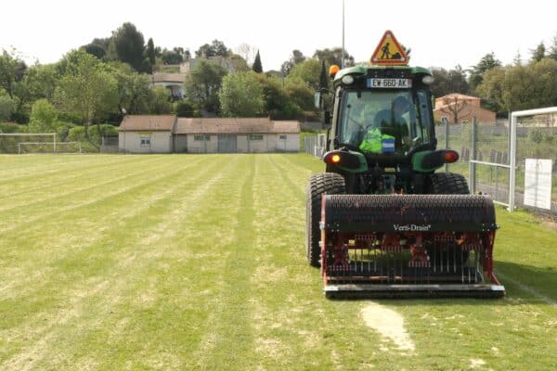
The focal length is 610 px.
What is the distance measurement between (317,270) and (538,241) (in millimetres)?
4270

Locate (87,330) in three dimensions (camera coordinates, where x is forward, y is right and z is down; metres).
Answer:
(5.42, -1.71, 1.30)

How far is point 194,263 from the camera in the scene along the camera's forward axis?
8172 mm

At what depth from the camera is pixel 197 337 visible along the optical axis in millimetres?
5230

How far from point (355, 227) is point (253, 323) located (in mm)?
1552

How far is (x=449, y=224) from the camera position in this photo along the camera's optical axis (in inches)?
252

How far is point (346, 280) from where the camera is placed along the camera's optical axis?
6516 millimetres

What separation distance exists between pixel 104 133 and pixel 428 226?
69.9 meters

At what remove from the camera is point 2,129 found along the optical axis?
67.9 metres

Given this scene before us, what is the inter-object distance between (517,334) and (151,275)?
4.30 meters

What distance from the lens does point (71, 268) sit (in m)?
7.86

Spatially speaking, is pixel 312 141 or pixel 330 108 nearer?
pixel 330 108

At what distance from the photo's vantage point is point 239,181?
2183 cm

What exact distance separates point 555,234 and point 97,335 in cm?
827

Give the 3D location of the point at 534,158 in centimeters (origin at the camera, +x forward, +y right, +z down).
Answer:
(1201, 507, -54)

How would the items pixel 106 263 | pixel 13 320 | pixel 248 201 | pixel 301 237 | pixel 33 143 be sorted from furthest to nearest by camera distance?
pixel 33 143, pixel 248 201, pixel 301 237, pixel 106 263, pixel 13 320

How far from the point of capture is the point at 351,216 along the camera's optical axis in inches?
253

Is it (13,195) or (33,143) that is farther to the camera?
(33,143)

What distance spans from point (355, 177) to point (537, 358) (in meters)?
3.75

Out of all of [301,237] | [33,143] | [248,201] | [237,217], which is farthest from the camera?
[33,143]

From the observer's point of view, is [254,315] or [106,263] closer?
[254,315]

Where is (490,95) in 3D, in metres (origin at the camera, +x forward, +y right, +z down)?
(60.97, 21.35, -9.02)

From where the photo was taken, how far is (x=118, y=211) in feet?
43.7
